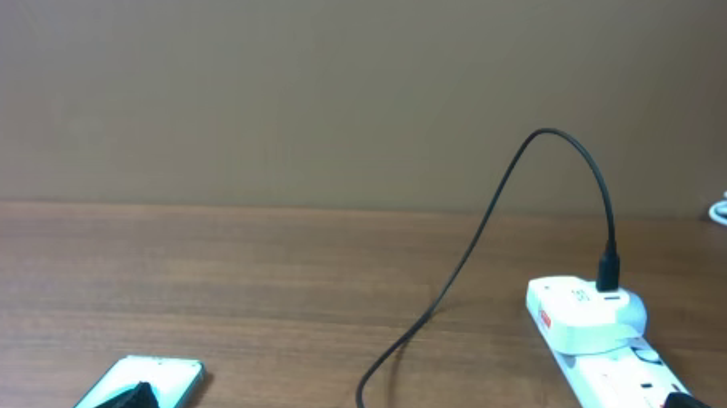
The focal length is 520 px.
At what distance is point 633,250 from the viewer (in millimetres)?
524

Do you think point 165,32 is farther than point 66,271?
Yes

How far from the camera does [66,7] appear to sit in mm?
614

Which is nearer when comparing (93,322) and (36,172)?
(93,322)

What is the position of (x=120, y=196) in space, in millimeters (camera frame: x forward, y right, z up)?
(703, -313, 10)

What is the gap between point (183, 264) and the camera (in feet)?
1.770

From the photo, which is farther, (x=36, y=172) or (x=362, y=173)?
(x=36, y=172)

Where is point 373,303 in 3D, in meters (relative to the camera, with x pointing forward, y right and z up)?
(0.459, 0.010, -0.088)

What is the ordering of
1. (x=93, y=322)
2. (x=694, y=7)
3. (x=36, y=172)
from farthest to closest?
(x=36, y=172) > (x=694, y=7) > (x=93, y=322)

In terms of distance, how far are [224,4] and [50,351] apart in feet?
1.255

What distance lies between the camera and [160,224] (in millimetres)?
634

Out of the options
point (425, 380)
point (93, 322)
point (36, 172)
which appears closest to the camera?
point (425, 380)

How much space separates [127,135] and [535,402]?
1.856 feet

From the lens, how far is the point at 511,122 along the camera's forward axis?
58.7 cm

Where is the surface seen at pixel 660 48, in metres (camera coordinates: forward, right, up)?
(0.531, 0.316, 0.165)

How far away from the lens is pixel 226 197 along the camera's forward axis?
26.80 inches

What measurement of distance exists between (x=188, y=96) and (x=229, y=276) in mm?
243

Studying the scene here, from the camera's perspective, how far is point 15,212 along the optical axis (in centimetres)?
69.0

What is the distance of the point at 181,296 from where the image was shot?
484mm

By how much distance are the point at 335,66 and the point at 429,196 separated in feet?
0.617

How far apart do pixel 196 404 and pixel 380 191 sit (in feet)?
1.157

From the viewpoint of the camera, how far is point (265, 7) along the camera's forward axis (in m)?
0.580

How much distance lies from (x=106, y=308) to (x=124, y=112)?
0.912 ft
